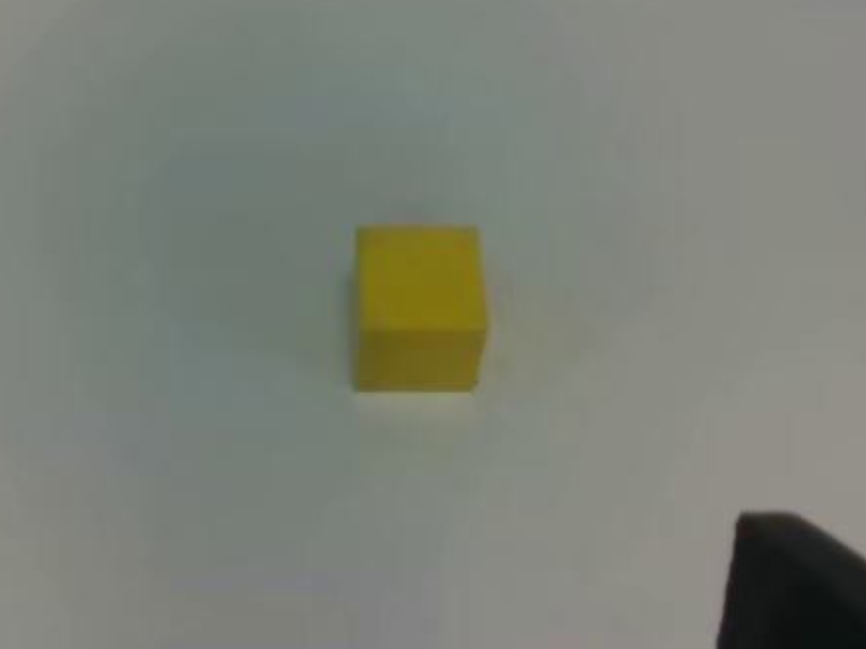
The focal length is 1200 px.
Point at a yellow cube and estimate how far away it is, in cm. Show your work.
Position in the image: (419, 306)
Endpoints: (421, 225), (421, 393)
Apparent size = 393 - 225 = 168 px
True size ≈ 5.5 cm
Depth = focal length * true size / apparent size = 1200 * 5.5 / 168 = 39.3 cm
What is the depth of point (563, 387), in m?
0.394
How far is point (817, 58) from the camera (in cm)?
48.1
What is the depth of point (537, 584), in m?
0.357
